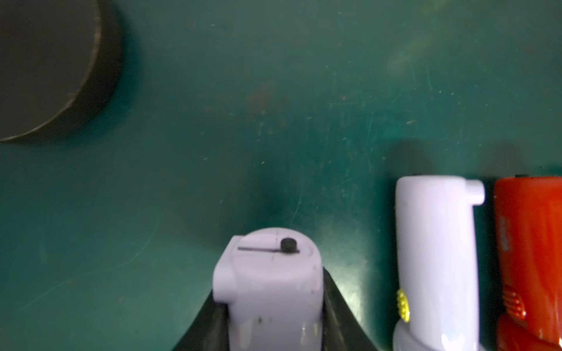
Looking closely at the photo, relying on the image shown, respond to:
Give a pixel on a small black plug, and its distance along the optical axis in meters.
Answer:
(288, 244), 0.077 meters

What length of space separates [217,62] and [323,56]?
0.237 ft

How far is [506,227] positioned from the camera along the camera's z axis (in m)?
0.126

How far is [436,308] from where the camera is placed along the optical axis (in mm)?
107

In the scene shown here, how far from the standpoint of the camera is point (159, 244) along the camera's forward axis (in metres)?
0.130

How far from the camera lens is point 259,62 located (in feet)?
0.438

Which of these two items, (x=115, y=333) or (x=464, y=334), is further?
(x=115, y=333)

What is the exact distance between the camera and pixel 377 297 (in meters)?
0.136

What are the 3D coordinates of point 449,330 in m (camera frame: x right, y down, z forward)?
(0.092, 0.080, 0.104)

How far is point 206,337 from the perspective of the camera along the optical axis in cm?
6.1

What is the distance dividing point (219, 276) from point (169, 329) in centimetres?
10.1

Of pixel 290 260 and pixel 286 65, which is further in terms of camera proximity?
pixel 286 65

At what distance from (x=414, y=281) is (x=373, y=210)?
4.3cm

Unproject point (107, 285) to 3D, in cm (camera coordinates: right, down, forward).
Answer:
(-11.2, 7.1, 12.9)

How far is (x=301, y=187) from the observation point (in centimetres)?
13.4

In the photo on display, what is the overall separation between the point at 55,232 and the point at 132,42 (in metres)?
0.127

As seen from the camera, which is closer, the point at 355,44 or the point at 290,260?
the point at 290,260

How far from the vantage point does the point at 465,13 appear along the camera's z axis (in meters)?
0.141
